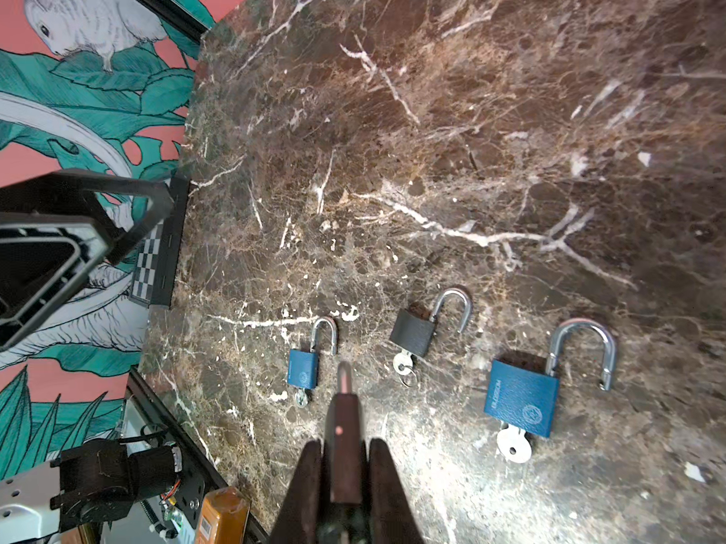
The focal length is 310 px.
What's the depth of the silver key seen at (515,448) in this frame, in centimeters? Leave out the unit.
20.0
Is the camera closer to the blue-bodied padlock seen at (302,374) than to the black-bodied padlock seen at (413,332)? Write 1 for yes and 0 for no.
0
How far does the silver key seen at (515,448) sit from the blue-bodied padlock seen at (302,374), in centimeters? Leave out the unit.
19.6
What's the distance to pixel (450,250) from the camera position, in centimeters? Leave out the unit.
25.2
